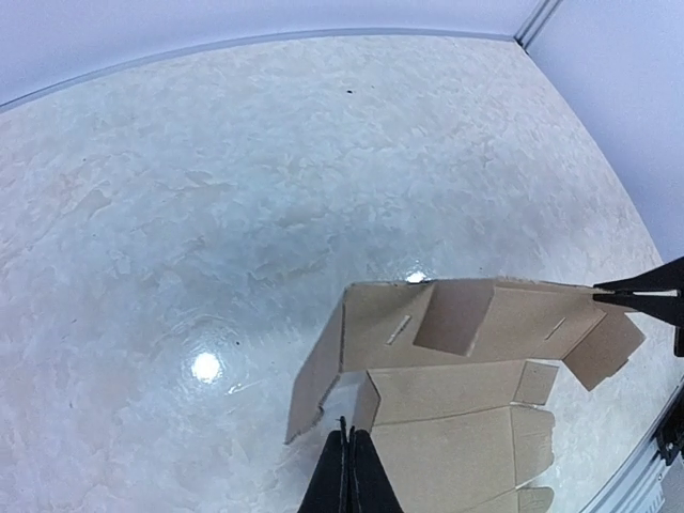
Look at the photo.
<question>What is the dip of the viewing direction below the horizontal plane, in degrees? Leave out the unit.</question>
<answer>63</answer>
